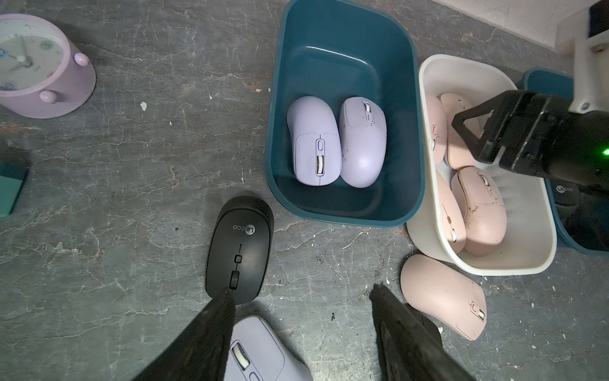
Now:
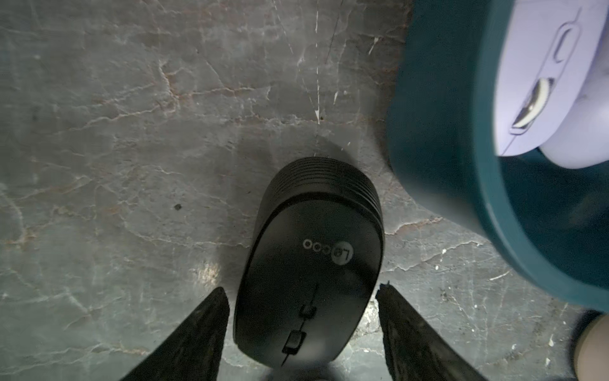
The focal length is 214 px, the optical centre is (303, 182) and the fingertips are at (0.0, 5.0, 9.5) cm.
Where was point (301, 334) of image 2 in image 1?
[237, 273]
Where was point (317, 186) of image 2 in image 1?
[239, 206]
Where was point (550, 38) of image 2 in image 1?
[314, 143]
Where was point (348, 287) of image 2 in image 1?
[254, 243]
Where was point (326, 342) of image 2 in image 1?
[250, 277]
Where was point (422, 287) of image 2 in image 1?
[306, 256]
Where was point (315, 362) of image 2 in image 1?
[247, 295]
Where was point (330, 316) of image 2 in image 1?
[249, 261]
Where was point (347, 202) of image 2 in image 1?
[250, 209]
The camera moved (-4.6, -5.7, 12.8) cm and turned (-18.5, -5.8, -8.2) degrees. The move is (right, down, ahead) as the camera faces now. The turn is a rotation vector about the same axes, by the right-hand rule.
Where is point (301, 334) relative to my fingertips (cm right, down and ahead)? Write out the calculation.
Same point in image 1: (237, 273)
Lens distortion: small
Corrected for the turn = (237, 273) rotated by (18.5, 5.8, 8.2) degrees = (258, 190)
Disparity in y = 190 - 334 = -144 px
Pixels from centre = 190 - 182 = 8 px
Depth = (focal length × move down - pixels from centre × move ahead) / disparity = (214 × (-5.7) - 8 × 12.8) / (-144) = (-1219.8 - 102.4) / (-144) = -1322.2 / (-144) = 9.2 cm
Right of the camera ≈ -0.1 cm
Down from the camera ≈ 6.1 cm
From the fingertips = (right, down, depth) - fingertips = (-0.1, 6.1, 9.2) - (0.0, 5.0, 9.5) = (-0.1, 1.1, -0.3) cm
Between the fingers? yes
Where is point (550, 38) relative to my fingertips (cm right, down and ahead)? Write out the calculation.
Same point in image 1: (314, 143)
Lens distortion: small
Corrected for the turn = (314, 143) rotated by (18.5, 5.8, 8.2) degrees = (350, 67)
Disparity in x = 350 - 550 = -200 px
Pixels from centre = 350 - 303 = 47 px
Depth = (focal length × move right - pixels from centre × move ahead) / disparity = (214 × (-4.6) - 47 × 12.8) / (-200) = (-984.4 - 601.6) / (-200) = -1586 / (-200) = 7.9 cm
Right of the camera ≈ 9.1 cm
Down from the camera ≈ -5.0 cm
From the fingertips = (right, down, depth) - fingertips = (9.1, -5.0, 7.9) - (0.0, 5.0, 9.5) = (9.1, -10.0, -1.6) cm
Between the fingers? no
